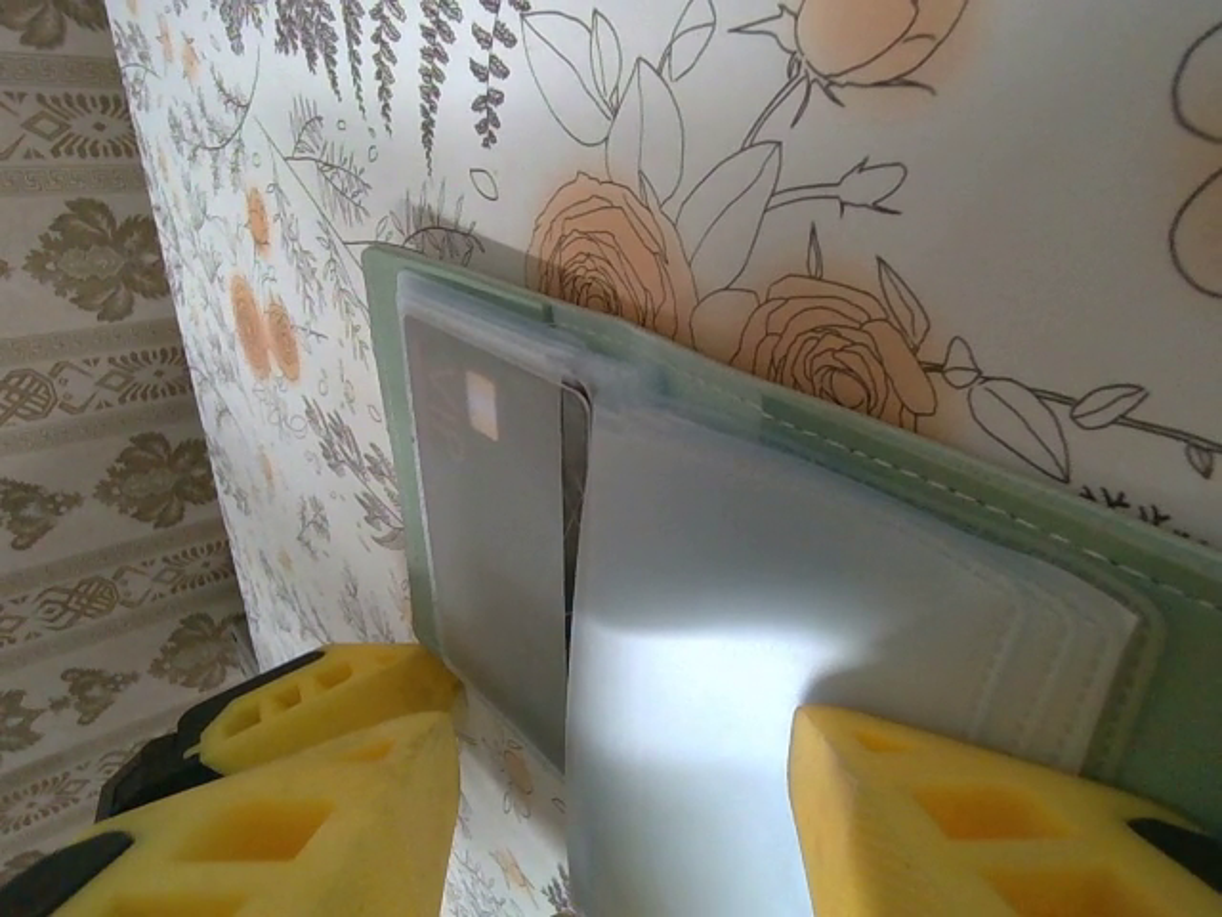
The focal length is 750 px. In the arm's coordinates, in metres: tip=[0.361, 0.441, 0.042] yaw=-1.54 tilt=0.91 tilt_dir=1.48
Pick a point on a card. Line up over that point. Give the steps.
Card: at (487, 554)
Where the gripper would land: (694, 703)
Gap right in the picture ≈ -0.058 m
Gap up in the picture ≈ 0.000 m
Picture right, in the arm's axes = (cos(yaw), sin(yaw)) = (cos(-1.54), sin(-1.54)) = (0.031, -1.000)
Picture up, in the arm's axes = (-sin(yaw), cos(yaw)) = (1.000, 0.031)
Move = gap right * picture right + gap up * picture up = -0.058 * (0.031, -1.000) + 0.000 * (1.000, 0.031) = (-0.002, 0.058) m
Goal = tip + move = (0.361, 0.441) + (-0.002, 0.058) = (0.359, 0.499) m
Distance to move = sqrt((-0.002)^2 + 0.058^2) = 0.058 m
Lined up to begin with (within 0.02 m)? 0.058 >= 0.02, so no
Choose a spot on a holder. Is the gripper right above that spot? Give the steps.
Holder: at (1072, 526)
Where the gripper would land: (694, 703)
Gap right in the picture ≈ 0.036 m
Gap up in the picture ≈ 0.035 m
Picture right, in the arm's axes = (cos(yaw), sin(yaw)) = (cos(-1.54), sin(-1.54)) = (0.031, -1.000)
Picture up, in the arm's axes = (-sin(yaw), cos(yaw)) = (1.000, 0.031)
Move = gap right * picture right + gap up * picture up = 0.036 * (0.031, -1.000) + 0.035 * (1.000, 0.031) = (0.036, -0.035) m
Goal = tip + move = (0.361, 0.441) + (0.036, -0.035) = (0.397, 0.406) m
Distance to move = sqrt(0.036^2 + (-0.035)^2) = 0.050 m
Lined up (within 0.02 m)? 0.050 >= 0.02, so no
